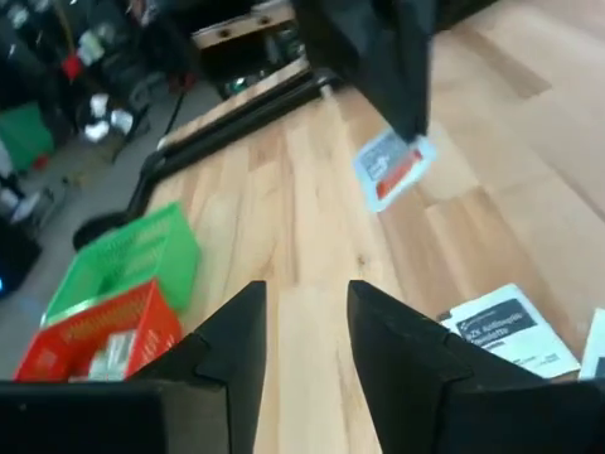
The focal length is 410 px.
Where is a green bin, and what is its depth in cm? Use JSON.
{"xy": [145, 251], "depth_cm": 46.9}
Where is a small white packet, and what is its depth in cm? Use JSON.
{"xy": [498, 320], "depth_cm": 22.9}
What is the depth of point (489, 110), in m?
0.356
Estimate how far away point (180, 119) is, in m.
3.666
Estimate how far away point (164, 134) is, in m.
3.693
